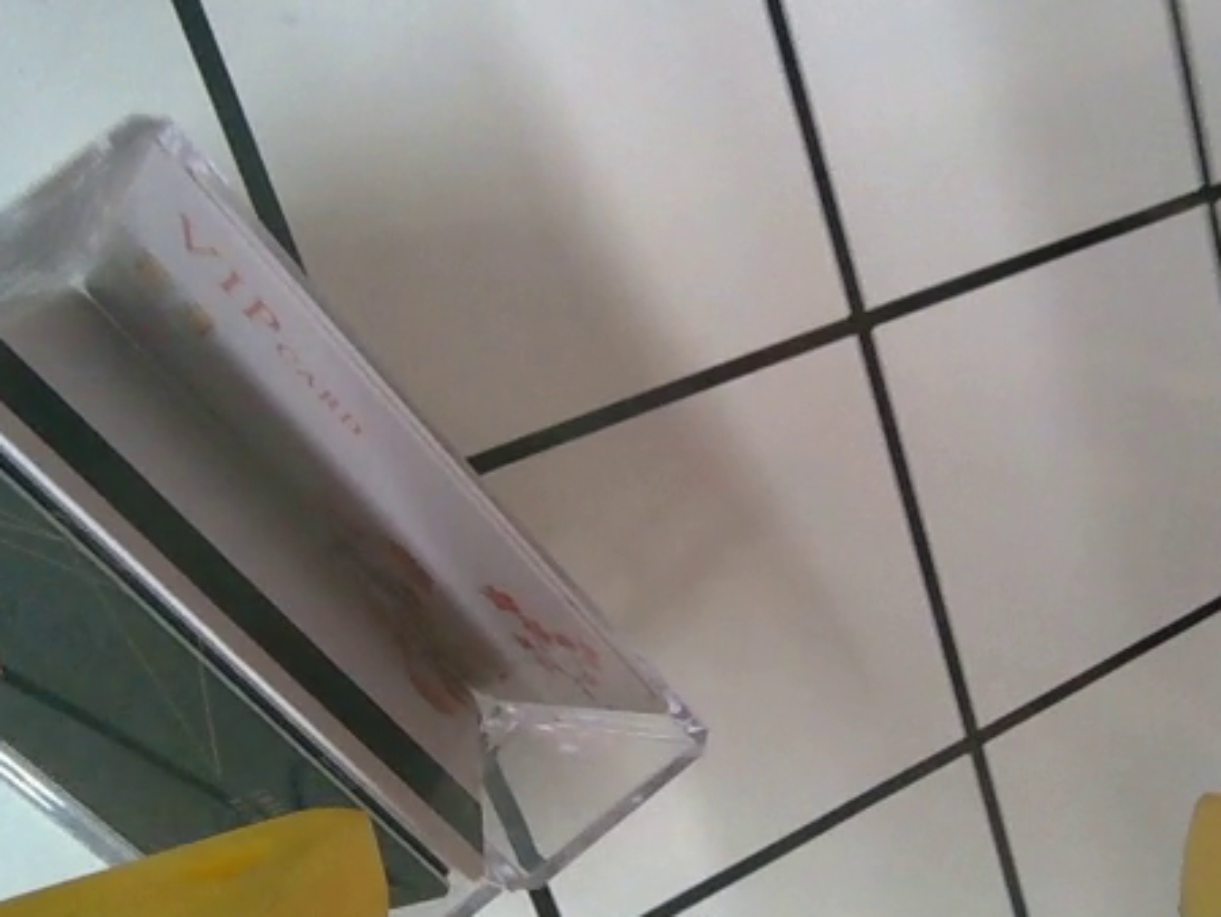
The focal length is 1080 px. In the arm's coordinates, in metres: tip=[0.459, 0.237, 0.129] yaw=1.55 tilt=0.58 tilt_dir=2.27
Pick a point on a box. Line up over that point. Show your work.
Box: at (210, 595)
Where the gripper would land: (494, 605)
Offset right in the picture: about -0.045 m
Offset up in the picture: about 0.016 m
Picture right, in the arm's axes = (cos(yaw), sin(yaw)) = (cos(1.55), sin(1.55)) = (0.021, 1.000)
Picture up, in the arm's axes = (-sin(yaw), cos(yaw)) = (-1.000, 0.021)
Move = offset right * picture right + offset up * picture up = -0.045 * (0.021, 1.000) + 0.016 * (-1.000, 0.021) = (-0.017, -0.045) m
Goal = tip + move = (0.459, 0.237) + (-0.017, -0.045) = (0.442, 0.192) m
Length of the move = sqrt((-0.017)^2 + (-0.045)^2) = 0.048 m
Lined up before the move (within 0.02 m)? 0.048 >= 0.02, so no
